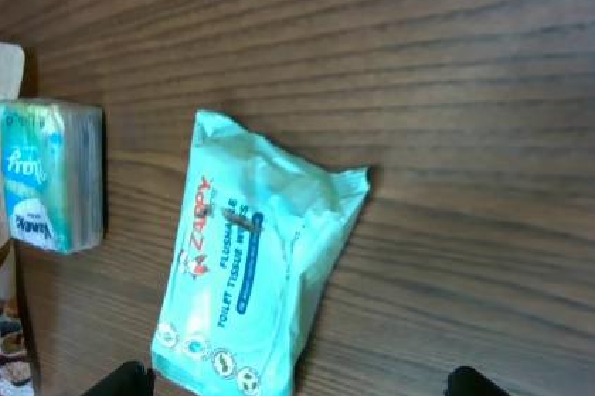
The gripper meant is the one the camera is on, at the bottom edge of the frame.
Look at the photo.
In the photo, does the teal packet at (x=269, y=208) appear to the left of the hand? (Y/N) Y.
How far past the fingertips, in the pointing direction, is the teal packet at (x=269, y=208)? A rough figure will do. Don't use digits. Nine centimetres.
